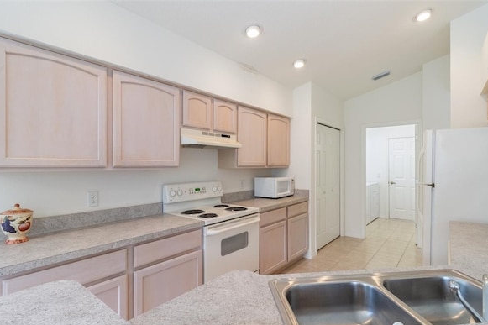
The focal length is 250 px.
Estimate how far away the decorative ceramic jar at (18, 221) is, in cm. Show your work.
Endpoints: (16, 203), (16, 243)
Physical size ≈ 22.8 cm
Size in the image = 243 − 203 = 40 px
Distance = focal length × physical size / size in the image = 250 × 22.8 / 40 = 142.5 cm
